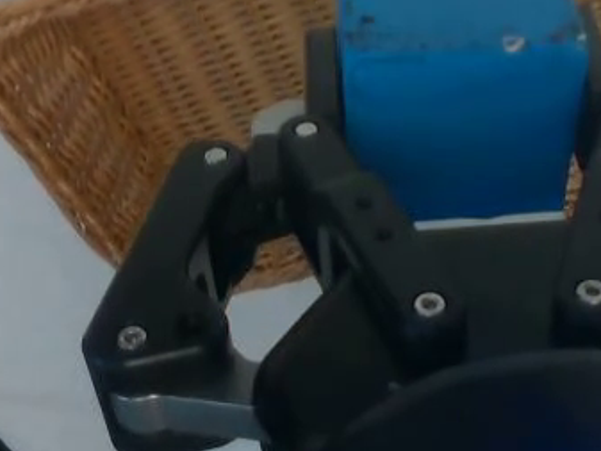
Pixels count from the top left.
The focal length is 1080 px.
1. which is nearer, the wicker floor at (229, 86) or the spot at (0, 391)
The wicker floor at (229, 86).
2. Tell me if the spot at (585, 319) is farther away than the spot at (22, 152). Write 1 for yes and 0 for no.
0
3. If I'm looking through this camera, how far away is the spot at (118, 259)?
Approx. 0.547 m.
